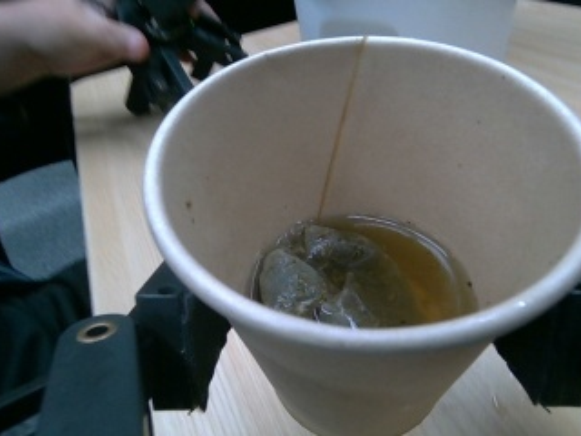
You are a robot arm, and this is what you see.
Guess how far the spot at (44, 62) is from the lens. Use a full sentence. The camera is separated from the spot at (44, 62) by 12.9 inches.
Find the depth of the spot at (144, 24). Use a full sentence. The spot at (144, 24) is at a depth of 12.3 inches.
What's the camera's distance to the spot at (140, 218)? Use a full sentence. The camera sees the spot at (140, 218) at a depth of 10.5 inches.
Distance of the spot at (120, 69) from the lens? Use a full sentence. The distance from the camera to the spot at (120, 69) comes out to 20.1 inches.
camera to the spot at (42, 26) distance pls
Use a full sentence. The depth of the spot at (42, 26) is 12.0 inches.
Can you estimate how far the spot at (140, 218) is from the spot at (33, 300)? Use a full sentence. In the real scene, the spot at (33, 300) and the spot at (140, 218) are separated by 5.0 inches, point to point.
